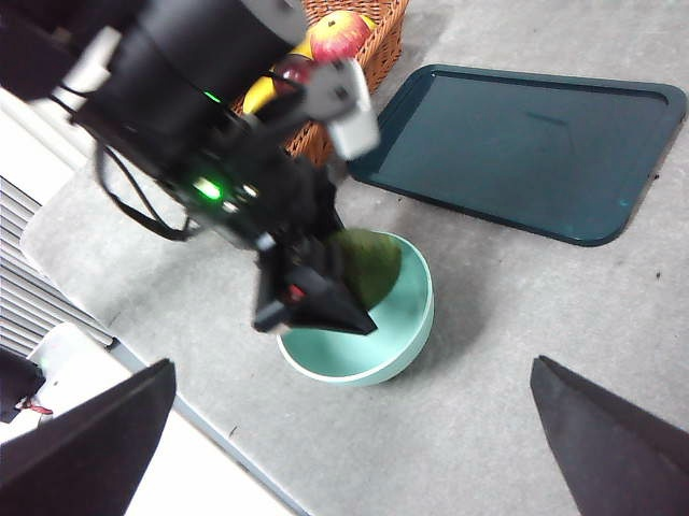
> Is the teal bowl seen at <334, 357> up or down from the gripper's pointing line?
Go down.
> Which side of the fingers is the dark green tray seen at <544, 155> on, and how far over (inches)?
Just about 6.3 inches to the right.
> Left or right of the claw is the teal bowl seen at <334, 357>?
Hmm, left.
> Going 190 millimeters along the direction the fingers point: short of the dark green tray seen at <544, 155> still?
Yes
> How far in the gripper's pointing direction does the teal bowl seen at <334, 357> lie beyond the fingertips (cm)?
About 21.1 centimeters.
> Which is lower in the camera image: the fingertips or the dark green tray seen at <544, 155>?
In the camera image, the fingertips appear lower than the dark green tray seen at <544, 155>.
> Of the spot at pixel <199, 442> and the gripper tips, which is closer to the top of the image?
The gripper tips are nearer the top of the image than the spot at pixel <199, 442>.
